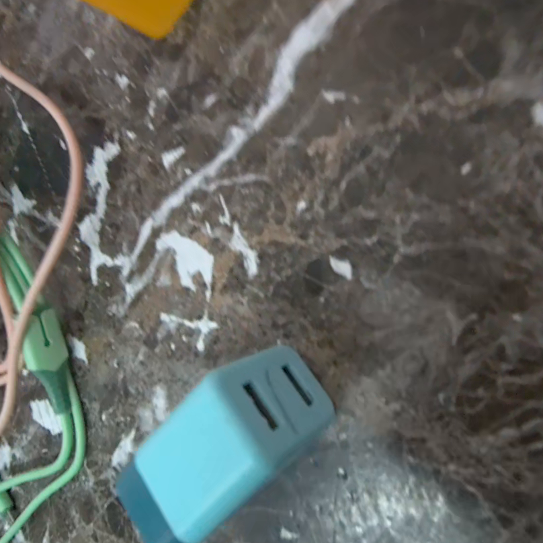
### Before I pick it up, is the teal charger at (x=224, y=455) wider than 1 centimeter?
Yes.

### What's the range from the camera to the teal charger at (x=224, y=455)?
The teal charger at (x=224, y=455) appears at a camera distance of 10.1 centimeters.

